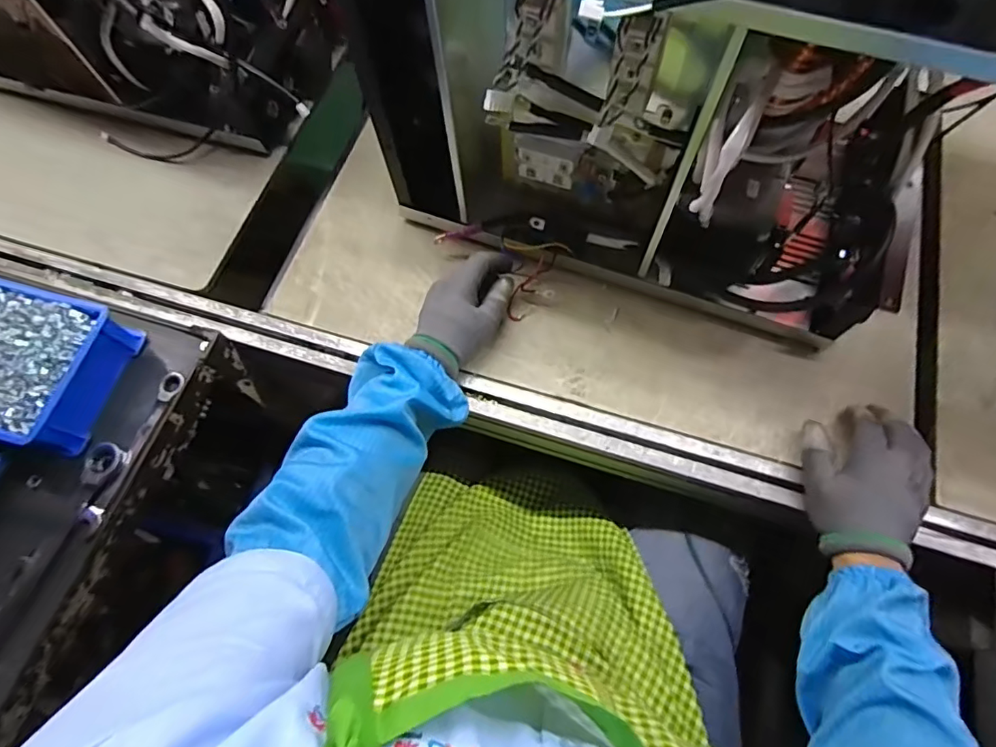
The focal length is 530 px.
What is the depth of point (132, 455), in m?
0.535
